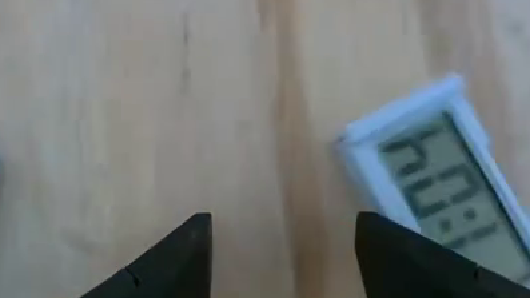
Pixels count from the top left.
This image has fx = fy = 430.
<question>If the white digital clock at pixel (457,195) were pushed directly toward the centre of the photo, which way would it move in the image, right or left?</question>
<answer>left</answer>
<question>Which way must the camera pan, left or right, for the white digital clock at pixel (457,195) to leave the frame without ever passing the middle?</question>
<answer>left</answer>
